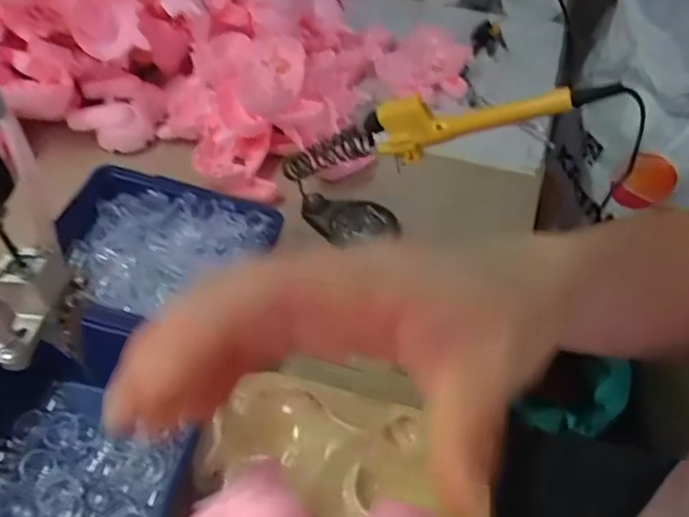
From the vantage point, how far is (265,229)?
1.576 feet

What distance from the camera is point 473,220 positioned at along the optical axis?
2.139 feet

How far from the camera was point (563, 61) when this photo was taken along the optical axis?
0.882 meters

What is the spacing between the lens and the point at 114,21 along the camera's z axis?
0.600m

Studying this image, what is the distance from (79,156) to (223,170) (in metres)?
0.173

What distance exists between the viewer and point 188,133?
2.058 ft

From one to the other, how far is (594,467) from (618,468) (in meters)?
0.020

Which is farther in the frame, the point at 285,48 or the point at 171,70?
the point at 171,70

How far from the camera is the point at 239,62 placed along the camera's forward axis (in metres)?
0.628

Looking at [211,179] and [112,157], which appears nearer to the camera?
[211,179]

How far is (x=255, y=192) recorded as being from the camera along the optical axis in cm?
58.9

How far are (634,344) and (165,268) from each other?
32.1 centimetres

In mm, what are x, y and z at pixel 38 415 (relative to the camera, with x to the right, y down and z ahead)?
(-215, 110, 403)

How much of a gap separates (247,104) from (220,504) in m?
0.473

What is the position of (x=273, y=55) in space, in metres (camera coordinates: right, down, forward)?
(-0.077, -0.218, 0.625)

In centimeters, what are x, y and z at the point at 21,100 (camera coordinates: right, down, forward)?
(-34.4, -16.8, 61.1)

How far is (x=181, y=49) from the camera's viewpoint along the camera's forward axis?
26.82 inches

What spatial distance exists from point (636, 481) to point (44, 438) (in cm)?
46.1

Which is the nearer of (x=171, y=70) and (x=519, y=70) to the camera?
(x=171, y=70)

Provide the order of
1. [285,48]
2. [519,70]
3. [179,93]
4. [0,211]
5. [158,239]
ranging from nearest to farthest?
[0,211], [158,239], [285,48], [179,93], [519,70]

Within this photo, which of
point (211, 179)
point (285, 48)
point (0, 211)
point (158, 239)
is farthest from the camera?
point (285, 48)

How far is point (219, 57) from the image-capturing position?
0.627 m

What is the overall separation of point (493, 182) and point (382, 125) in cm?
20.6
